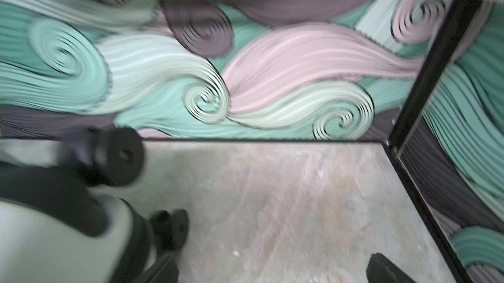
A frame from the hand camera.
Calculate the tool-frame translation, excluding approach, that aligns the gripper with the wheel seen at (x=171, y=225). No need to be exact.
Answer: left: 0.14 m, down: 0.12 m
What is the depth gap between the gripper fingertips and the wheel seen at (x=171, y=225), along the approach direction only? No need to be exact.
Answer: 0.14 m
